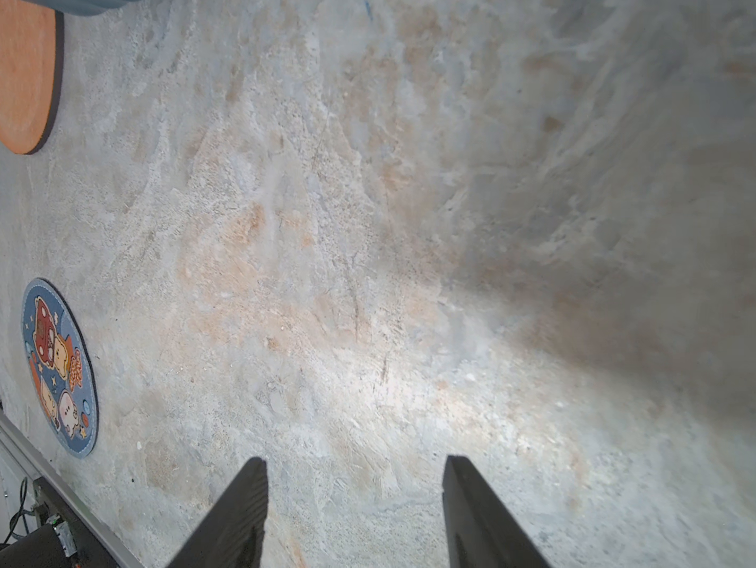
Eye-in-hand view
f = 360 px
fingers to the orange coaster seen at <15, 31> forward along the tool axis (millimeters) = 287
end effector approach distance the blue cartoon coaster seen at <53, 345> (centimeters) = 24.1
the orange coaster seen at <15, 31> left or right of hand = left
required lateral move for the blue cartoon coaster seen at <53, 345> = left
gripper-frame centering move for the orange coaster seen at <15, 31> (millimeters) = 290 left / 120 up
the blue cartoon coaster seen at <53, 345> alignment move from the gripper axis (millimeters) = 326 left / 153 down
